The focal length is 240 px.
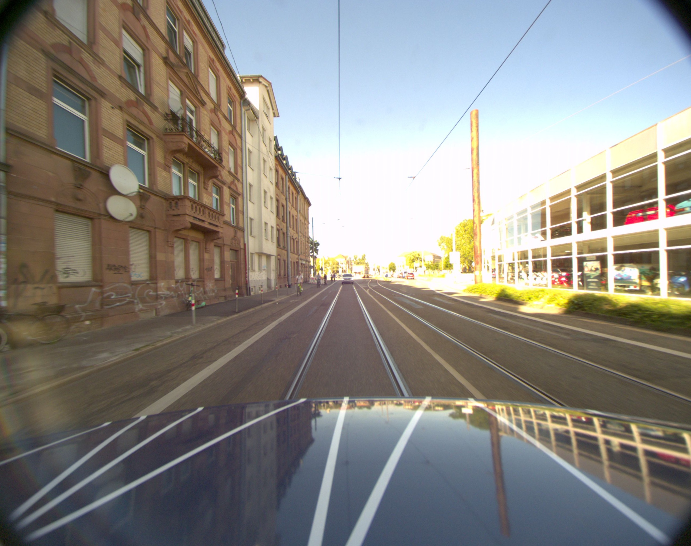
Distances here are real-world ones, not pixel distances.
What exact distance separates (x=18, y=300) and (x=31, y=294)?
0.89 ft

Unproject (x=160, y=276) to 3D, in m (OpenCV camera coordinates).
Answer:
(-7.50, 0.01, 9.77)

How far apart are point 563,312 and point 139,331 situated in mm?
13981

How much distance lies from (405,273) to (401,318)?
186 ft

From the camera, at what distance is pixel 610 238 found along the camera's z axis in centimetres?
1161

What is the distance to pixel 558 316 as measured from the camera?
7950 mm

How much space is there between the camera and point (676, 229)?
9638mm

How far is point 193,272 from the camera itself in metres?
12.3

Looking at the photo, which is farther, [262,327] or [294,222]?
[294,222]

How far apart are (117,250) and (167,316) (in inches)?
122

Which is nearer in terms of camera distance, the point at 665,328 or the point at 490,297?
the point at 665,328

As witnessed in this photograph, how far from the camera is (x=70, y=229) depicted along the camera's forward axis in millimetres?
6860

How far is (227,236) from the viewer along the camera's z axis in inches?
602

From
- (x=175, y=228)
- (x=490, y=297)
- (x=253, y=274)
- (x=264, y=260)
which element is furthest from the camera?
(x=264, y=260)

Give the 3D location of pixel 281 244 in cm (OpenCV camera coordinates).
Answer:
(-743, -358, 2740)

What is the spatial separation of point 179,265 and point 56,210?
201 inches

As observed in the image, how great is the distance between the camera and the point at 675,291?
33.9 feet

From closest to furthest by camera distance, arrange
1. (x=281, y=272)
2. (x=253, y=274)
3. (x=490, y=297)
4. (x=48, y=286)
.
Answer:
(x=48, y=286)
(x=490, y=297)
(x=253, y=274)
(x=281, y=272)

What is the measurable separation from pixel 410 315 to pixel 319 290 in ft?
58.1

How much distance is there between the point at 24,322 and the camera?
533 centimetres

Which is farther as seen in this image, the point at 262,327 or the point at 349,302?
the point at 349,302

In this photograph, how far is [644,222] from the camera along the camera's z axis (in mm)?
10145

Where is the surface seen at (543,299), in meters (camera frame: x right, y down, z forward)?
(8.01, 0.96, 9.90)
